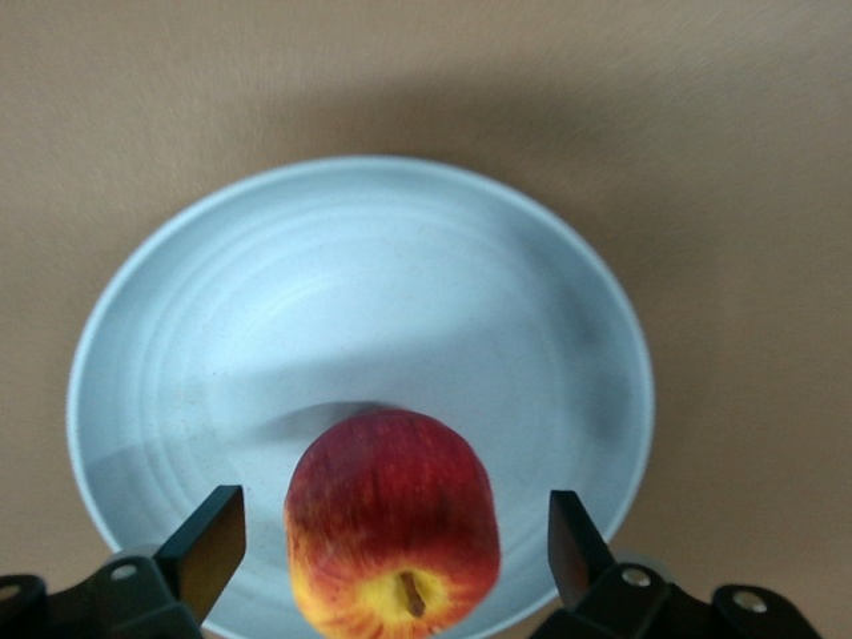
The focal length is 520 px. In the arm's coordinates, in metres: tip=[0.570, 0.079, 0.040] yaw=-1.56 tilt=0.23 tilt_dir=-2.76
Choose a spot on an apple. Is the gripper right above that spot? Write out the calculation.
Apple: at (392, 522)
Spot straight below the gripper: (397, 520)
Error right in the picture ~ -0.002 m
Error up in the picture ~ 0.013 m
Picture right, in the arm's axes = (cos(yaw), sin(yaw)) = (cos(-1.56), sin(-1.56)) = (0.011, -1.000)
Picture up, in the arm's axes = (-sin(yaw), cos(yaw)) = (1.000, 0.011)
Move = error right * picture right + error up * picture up = -0.002 * (0.011, -1.000) + 0.013 * (1.000, 0.011) = (0.013, 0.002) m
Goal = tip + move = (0.570, 0.079) + (0.013, 0.002) = (0.583, 0.081) m
Distance to move = sqrt(0.013**2 + 0.002**2) = 0.013 m
Lined up (within 0.02 m)? 0.013 < 0.02, so yes
